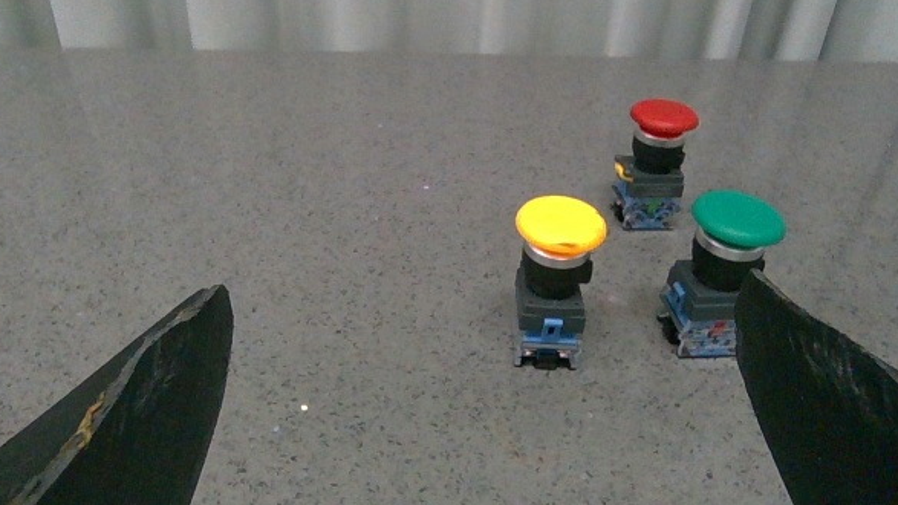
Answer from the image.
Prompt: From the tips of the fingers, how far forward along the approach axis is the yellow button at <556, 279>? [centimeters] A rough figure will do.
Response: 13 cm

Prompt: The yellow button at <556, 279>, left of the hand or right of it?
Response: Right

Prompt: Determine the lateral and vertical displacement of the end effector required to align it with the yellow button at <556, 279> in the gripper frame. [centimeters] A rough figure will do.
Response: 5 cm right and 11 cm down

